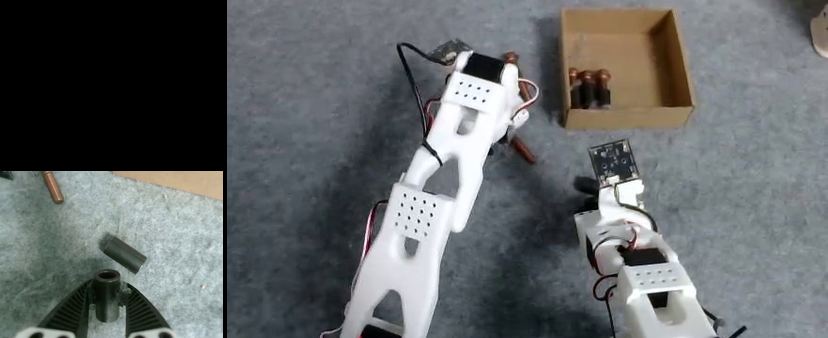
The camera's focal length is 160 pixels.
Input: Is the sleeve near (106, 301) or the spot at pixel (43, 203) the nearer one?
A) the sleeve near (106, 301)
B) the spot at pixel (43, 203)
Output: A
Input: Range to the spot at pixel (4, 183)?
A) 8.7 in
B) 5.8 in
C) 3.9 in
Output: B
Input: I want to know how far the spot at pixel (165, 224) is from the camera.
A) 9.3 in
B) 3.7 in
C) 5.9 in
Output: C
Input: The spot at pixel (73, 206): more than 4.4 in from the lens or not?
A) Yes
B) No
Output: A
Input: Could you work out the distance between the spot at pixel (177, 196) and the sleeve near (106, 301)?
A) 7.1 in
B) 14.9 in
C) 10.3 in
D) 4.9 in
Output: D
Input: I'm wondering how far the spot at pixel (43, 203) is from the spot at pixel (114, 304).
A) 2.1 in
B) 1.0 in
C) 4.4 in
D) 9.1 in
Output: C
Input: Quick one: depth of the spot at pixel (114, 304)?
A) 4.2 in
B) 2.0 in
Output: A
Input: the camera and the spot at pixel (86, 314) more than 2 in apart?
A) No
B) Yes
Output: B
